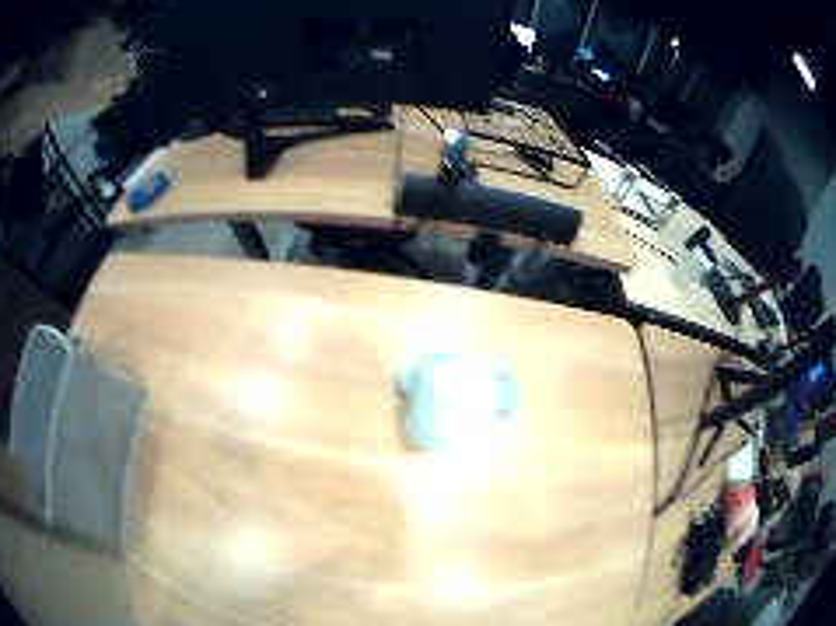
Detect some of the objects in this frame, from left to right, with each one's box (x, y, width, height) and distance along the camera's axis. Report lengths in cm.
black monitor stand: [241, 94, 151, 88]; 39.4 cm
black office chair: [395, 175, 189, 70]; 35.6 cm
light blue object: [399, 353, 119, 98]; 24.7 cm

